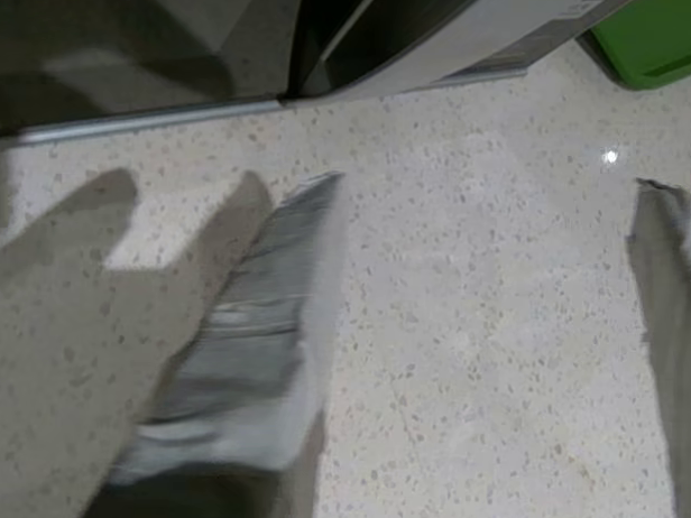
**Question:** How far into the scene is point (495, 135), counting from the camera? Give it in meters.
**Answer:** about 0.358 meters

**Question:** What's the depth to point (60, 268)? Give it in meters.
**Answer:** about 0.251 meters

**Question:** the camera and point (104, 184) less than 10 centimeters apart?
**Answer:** no

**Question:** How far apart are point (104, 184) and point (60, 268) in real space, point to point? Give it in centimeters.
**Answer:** about 3.4 centimeters

